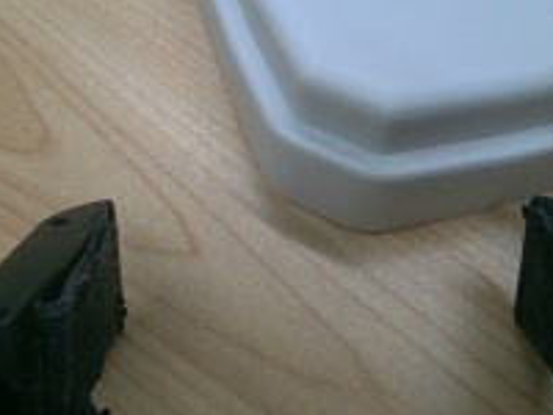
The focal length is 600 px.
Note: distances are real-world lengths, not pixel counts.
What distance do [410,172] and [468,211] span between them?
22 millimetres

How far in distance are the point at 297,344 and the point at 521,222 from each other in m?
0.05

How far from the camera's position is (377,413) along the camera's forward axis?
9.8 centimetres

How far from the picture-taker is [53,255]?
0.238 ft

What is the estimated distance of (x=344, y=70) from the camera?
9.6 centimetres

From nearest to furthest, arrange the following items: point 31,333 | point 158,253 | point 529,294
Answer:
point 31,333
point 529,294
point 158,253

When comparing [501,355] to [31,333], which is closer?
[31,333]

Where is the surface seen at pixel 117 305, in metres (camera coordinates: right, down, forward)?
(-0.026, 0.016, 0.098)

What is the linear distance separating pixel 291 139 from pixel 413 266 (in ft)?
0.11

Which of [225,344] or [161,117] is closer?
[225,344]

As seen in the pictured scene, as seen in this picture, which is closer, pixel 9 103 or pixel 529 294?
pixel 529 294

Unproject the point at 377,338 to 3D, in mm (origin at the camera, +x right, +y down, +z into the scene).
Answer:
(17, 23, 104)

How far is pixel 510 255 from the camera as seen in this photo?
11.2cm

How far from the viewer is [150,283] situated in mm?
108

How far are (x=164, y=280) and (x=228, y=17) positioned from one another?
0.168 ft

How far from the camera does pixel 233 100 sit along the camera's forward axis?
12.2 centimetres

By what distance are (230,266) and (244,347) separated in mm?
15

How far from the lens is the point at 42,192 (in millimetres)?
117

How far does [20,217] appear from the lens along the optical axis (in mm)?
114

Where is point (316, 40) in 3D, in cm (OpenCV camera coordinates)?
(0.7, -2.8, 9.9)

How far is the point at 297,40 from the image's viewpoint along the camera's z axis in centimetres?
10.0

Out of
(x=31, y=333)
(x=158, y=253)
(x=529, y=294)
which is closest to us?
(x=31, y=333)

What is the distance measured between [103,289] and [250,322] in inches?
1.29
